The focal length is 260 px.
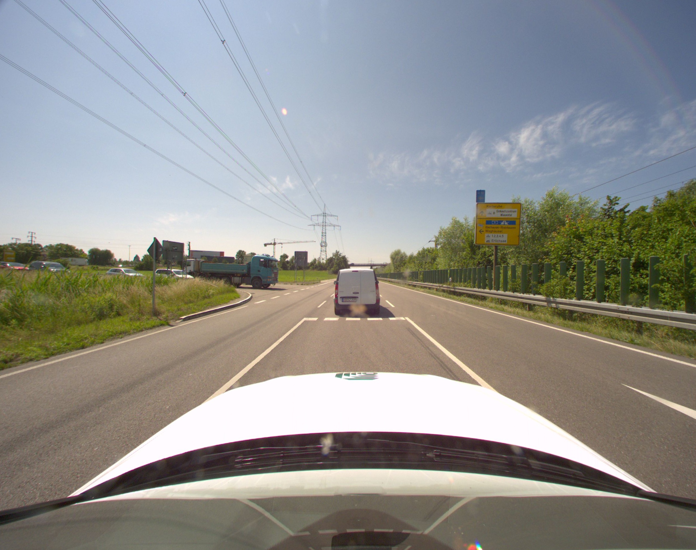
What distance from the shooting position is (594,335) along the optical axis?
6359 mm

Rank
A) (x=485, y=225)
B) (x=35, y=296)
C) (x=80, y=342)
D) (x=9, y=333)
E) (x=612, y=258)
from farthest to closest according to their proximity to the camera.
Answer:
(x=485, y=225), (x=612, y=258), (x=35, y=296), (x=9, y=333), (x=80, y=342)

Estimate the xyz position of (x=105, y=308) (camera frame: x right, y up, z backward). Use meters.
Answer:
(-8.76, -1.22, -9.23)

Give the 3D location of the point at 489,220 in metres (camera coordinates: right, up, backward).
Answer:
(8.10, 3.11, -15.46)

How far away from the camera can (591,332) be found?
673cm

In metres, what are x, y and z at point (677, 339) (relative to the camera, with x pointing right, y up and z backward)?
(6.55, -1.33, -5.26)

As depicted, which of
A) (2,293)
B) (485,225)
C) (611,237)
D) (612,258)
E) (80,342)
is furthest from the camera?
(485,225)

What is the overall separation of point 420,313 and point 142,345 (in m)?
8.48

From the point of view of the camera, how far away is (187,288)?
14.4m

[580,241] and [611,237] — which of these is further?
[580,241]

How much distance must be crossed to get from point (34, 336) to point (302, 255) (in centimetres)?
3953

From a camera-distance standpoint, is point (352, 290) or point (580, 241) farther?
point (580, 241)

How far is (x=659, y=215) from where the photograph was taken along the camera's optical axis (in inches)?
360

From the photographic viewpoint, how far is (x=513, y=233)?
1525 centimetres

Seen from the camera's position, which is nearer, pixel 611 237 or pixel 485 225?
pixel 611 237

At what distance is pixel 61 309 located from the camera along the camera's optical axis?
24.6 feet

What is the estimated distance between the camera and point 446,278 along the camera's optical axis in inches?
790

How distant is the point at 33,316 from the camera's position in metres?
7.11

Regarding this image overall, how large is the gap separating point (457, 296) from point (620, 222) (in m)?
8.60

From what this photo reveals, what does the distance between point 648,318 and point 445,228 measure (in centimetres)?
2126

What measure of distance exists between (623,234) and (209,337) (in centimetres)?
1431

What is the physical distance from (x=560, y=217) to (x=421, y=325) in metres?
12.0

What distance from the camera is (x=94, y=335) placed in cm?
633
